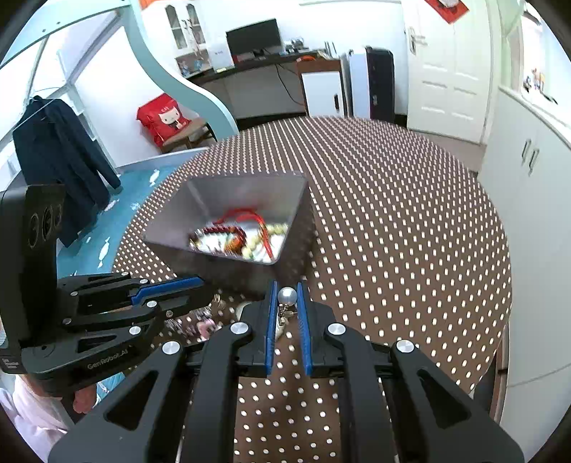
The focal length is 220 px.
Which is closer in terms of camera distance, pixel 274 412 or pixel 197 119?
pixel 274 412

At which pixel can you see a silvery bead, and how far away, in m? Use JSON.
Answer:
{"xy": [287, 295], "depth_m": 0.118}

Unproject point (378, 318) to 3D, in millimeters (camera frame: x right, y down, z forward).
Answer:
(76, 72, 161)

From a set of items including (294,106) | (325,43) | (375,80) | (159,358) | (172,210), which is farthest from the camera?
(294,106)

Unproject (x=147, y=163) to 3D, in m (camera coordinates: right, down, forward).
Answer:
(-0.822, -0.409, 1.101)

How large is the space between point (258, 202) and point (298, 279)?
0.09 m

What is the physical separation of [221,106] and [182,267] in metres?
0.75

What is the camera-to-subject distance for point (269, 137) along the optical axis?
0.42 m

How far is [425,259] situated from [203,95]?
85.5cm

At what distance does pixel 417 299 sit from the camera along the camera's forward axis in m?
0.16

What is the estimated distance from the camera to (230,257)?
144 mm

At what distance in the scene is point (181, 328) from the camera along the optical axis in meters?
0.19

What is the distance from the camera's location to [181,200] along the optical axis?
0.750ft

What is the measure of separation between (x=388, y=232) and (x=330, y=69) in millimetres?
1435

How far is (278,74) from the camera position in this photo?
1.79m

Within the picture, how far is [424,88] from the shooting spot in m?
1.35

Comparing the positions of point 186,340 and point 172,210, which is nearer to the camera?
point 186,340

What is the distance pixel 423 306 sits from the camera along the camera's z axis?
15.6 centimetres
